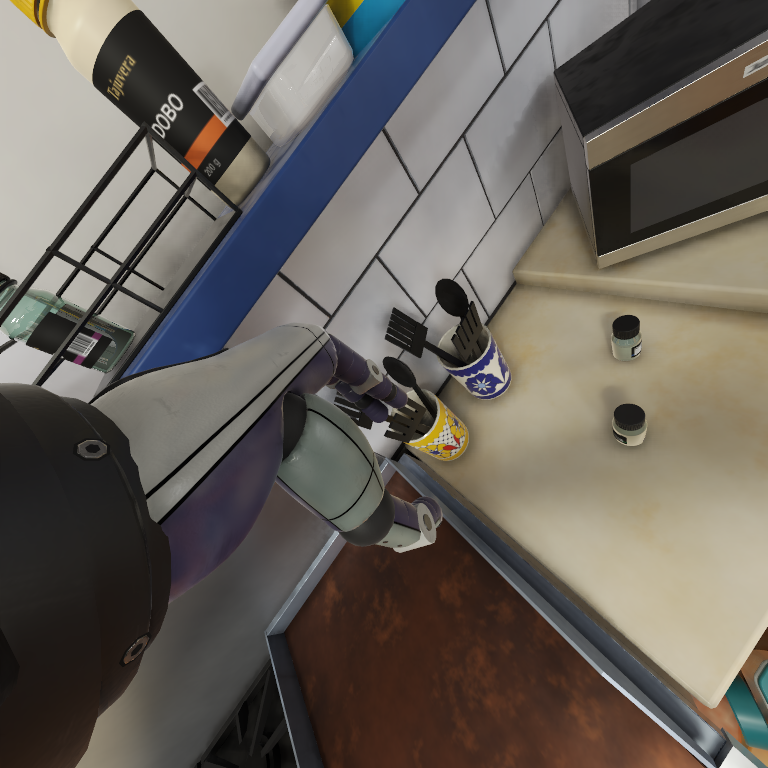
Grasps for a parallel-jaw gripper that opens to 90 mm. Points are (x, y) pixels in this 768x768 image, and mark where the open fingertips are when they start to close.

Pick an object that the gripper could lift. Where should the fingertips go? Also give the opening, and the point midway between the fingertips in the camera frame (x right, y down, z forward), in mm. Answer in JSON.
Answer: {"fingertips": [[606, 335], [647, 331]], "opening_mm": 58, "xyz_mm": [448, -93, 521]}

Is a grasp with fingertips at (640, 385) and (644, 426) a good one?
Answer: No

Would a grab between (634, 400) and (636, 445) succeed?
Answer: Yes

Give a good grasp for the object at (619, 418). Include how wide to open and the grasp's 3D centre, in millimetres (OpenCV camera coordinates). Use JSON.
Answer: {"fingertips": [[606, 420], [653, 423]], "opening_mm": 57, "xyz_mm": [401, 62, 460]}

